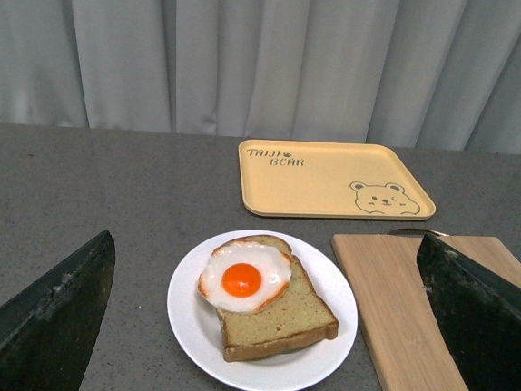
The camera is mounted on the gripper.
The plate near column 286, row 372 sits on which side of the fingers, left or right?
Right, I think.
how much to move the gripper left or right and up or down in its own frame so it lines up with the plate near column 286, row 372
Go 40 mm right and 244 mm down.
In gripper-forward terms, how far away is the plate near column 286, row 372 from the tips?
113 mm forward.
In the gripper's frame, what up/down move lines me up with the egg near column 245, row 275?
Move the gripper 200 mm down.
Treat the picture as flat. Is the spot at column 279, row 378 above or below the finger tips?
In the picture, the spot at column 279, row 378 is below the finger tips.
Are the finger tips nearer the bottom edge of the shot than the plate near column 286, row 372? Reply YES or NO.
NO.
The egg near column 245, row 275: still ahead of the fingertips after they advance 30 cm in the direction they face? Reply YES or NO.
NO
